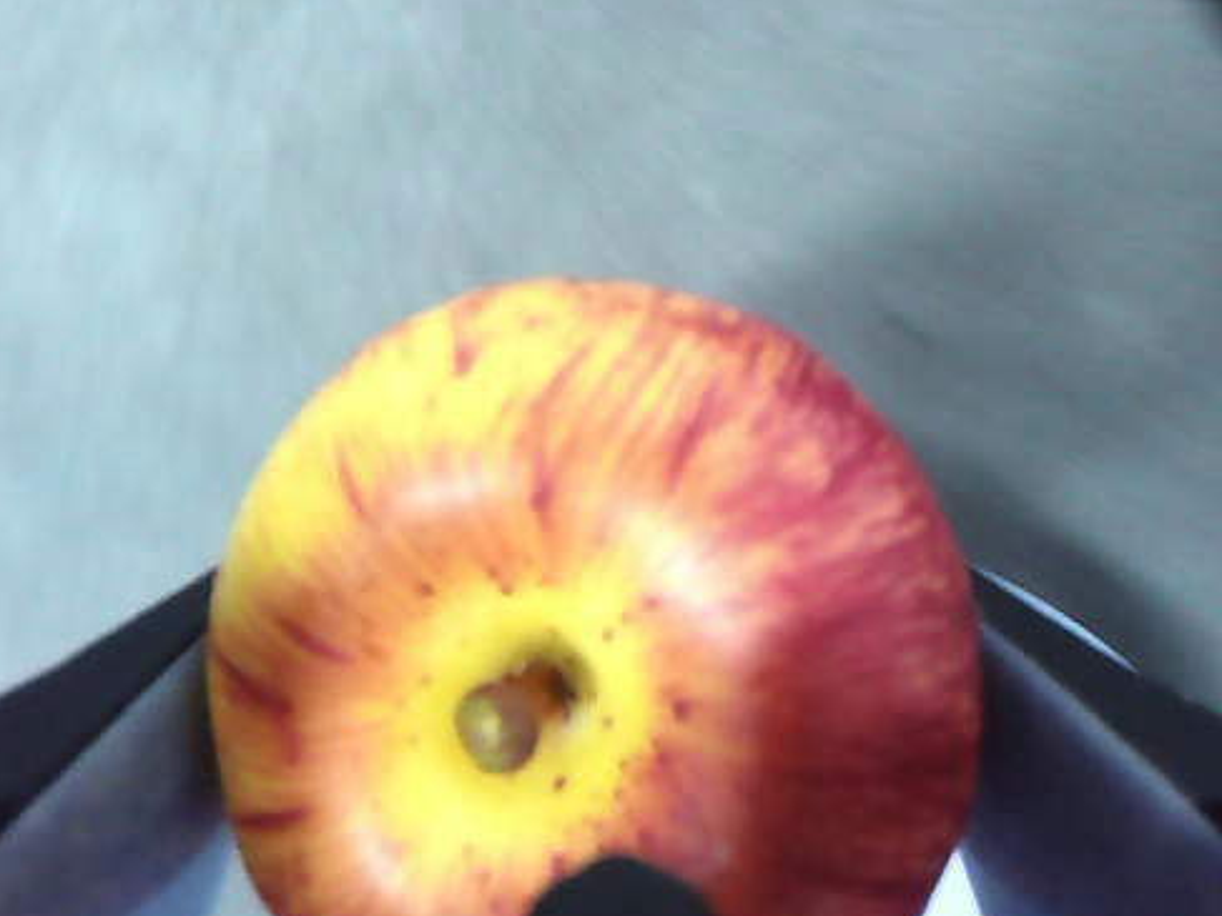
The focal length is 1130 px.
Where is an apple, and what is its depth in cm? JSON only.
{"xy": [595, 628], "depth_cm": 8.4}
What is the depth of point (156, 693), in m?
0.09
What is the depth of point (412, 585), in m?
0.09
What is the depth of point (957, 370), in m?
0.24
